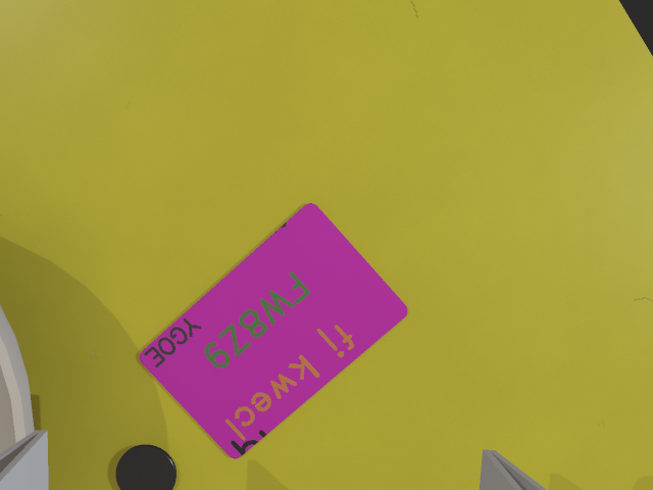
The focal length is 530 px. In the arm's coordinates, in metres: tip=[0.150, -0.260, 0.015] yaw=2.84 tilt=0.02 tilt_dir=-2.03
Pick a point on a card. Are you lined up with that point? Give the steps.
Card: at (273, 332)
Where the gripper would land: (264, 372)
Error right in the image ≈ 0.003 m
Error up in the image ≈ 0.015 m
Image right, in the arm's axes = (cos(yaw), sin(yaw)) = (cos(2.84), sin(2.84)) = (-0.955, 0.297)
Image up, in the arm's axes = (-sin(yaw), cos(yaw)) = (-0.297, -0.955)
Move = error right × image right + error up × image up = 0.003 × (-0.955, 0.297) + 0.015 × (-0.297, -0.955) = (-0.007, -0.013) m
Goal = tip + move = (0.150, -0.260) + (-0.007, -0.013) = (0.143, -0.273) m
Distance to move = √((-0.007)² + (-0.013)²) = 0.015 m
Lined up (within 0.02 m)? 0.015 < 0.02, so yes
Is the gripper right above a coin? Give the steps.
Coin: at (146, 469)
Where the gripper would land: (264, 372)
Error right in the image ≈ -0.043 m
Error up in the image ≈ -0.039 m
Image right, in the arm's axes = (cos(yaw), sin(yaw)) = (cos(2.84), sin(2.84)) = (-0.955, 0.297)
Image up, in the arm's axes = (-sin(yaw), cos(yaw)) = (-0.297, -0.955)
Move = error right × image right + error up × image up = -0.043 × (-0.955, 0.297) + (-0.039) × (-0.297, -0.955) = (0.053, 0.024) m
Goal = tip + move = (0.150, -0.260) + (0.053, 0.024) = (0.203, -0.236) m
Distance to move = √(0.053² + 0.024²) = 0.058 m
Lined up (within 0.02 m)? 0.058 ≥ 0.02, so no
